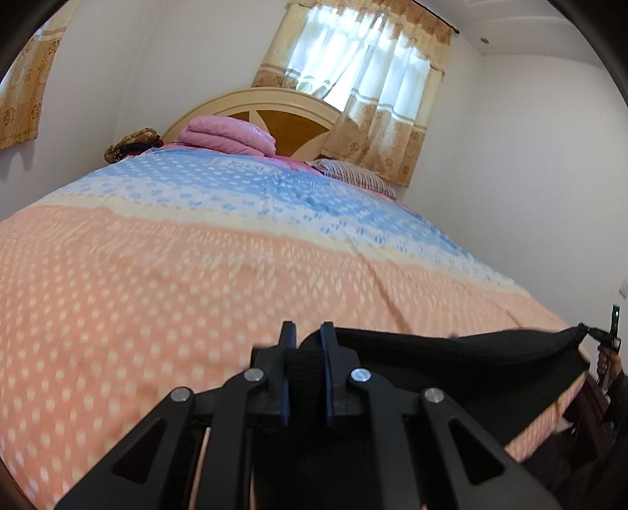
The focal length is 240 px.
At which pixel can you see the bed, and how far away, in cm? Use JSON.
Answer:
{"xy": [157, 281], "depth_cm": 21.9}

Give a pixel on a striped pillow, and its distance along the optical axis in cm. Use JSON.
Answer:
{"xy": [353, 177], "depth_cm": 151.7}

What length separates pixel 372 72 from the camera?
134.8 cm

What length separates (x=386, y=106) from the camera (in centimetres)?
151.6

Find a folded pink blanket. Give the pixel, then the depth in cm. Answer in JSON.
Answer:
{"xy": [228, 132], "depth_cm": 115.9}

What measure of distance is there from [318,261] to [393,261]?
196 mm

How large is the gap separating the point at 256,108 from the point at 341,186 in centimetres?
92.9

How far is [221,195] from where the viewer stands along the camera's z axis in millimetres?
513

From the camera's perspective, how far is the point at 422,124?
166.7cm

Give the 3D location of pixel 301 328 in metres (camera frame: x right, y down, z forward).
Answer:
(-0.006, 0.061, 0.238)

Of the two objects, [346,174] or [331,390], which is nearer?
[331,390]

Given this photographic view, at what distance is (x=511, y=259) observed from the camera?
1.251 meters

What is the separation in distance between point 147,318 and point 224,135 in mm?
1306

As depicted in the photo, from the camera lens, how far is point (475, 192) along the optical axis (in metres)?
1.619

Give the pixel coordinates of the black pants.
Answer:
(464,368)

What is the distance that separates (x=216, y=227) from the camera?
14.55 inches

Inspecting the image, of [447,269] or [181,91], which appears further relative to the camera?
[181,91]

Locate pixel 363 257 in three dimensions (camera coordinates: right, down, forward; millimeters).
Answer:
(106, -19, 446)

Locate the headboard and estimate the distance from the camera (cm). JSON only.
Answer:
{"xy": [282, 114], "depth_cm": 148.4}

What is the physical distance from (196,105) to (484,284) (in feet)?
6.560

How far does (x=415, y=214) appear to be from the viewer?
133.5 cm

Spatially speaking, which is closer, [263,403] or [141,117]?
[263,403]
